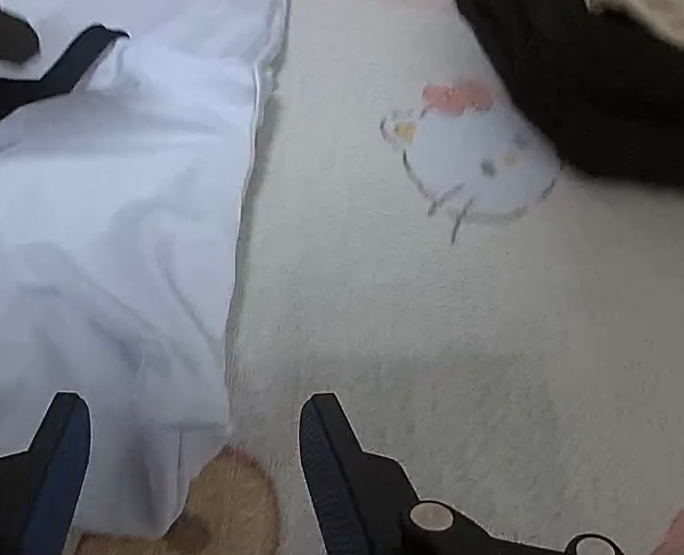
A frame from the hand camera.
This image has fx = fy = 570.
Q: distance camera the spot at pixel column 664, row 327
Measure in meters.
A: 0.243 m.
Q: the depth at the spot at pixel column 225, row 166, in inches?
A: 8.0 in.
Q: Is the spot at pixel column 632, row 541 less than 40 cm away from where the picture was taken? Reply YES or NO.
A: YES.
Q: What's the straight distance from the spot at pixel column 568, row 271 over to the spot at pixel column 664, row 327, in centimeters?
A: 6.0 cm.
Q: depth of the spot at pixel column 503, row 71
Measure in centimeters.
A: 34.2 cm.
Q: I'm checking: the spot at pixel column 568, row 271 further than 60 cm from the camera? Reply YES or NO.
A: NO.
